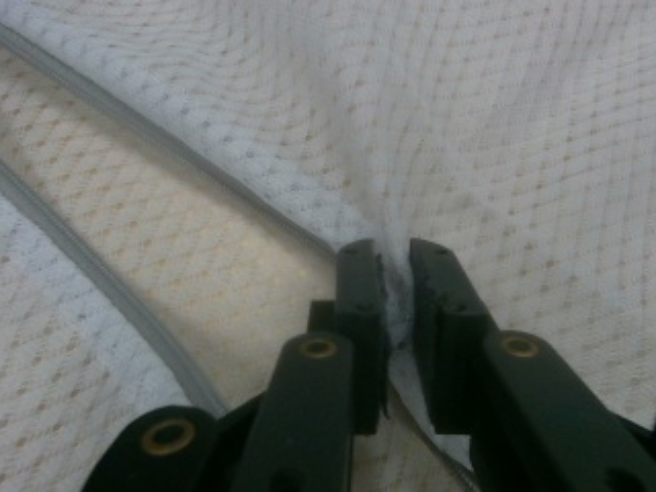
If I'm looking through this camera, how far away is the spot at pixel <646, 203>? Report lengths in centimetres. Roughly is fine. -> About 14 centimetres from the camera.
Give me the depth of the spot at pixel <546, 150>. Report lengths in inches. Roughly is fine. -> Maybe 6 inches.
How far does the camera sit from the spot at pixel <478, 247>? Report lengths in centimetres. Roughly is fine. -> Its depth is about 12 centimetres.
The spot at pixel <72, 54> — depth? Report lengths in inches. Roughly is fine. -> Roughly 5 inches.
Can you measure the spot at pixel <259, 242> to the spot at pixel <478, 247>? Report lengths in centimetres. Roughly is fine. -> Approximately 6 centimetres.
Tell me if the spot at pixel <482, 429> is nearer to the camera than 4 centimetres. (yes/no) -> No.
